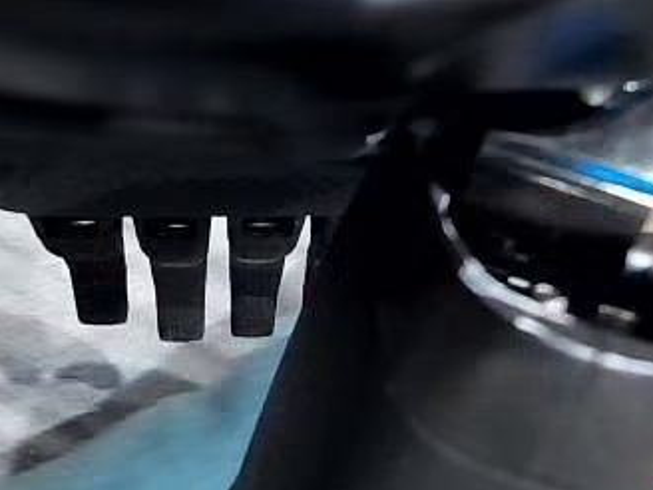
Pixel (6, 132) sits 62 millimetres from the camera.
The depth of pixel (560, 471) is 67 millimetres.
Pixel (436, 226) sits 64 millimetres from the camera.
Pixel (237, 190) sits 84 millimetres from the camera.
Seen from the camera, pixel (399, 437) lies at a depth of 70 millimetres.
